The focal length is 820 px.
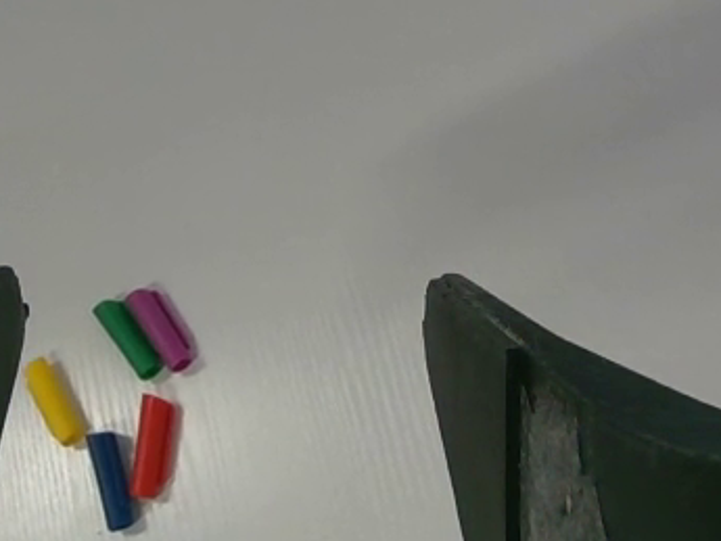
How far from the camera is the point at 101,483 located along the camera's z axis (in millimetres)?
338

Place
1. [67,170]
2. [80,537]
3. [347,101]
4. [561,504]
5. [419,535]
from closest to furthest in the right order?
[561,504], [419,535], [80,537], [347,101], [67,170]

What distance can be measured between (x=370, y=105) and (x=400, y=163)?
34 mm

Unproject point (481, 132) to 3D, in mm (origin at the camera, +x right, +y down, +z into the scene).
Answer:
(51, -59, 357)

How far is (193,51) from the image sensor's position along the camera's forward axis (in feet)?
1.337

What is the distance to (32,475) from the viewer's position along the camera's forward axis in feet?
1.166

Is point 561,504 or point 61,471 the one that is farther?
point 61,471

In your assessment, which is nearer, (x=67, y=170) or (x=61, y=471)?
(x=61, y=471)

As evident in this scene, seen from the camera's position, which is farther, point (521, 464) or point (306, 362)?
point (306, 362)

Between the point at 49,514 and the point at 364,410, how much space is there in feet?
0.472

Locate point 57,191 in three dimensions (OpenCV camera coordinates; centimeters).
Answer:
(-15.3, -4.0, 40.0)

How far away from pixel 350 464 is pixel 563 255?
4.56 inches

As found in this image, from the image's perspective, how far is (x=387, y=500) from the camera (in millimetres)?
320

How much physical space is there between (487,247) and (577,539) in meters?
0.259

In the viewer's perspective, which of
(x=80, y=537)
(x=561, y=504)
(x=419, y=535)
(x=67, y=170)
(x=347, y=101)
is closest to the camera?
(x=561, y=504)

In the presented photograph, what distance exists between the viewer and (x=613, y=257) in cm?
32.9

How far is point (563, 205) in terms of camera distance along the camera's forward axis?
1.113 ft

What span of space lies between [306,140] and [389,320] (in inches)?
3.71

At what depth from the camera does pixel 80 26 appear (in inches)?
17.01

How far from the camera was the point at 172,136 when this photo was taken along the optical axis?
0.393 meters

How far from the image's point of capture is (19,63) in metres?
0.434

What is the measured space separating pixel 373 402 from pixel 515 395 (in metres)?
0.232

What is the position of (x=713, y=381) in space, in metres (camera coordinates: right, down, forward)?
(0.122, 0.038, 0.309)
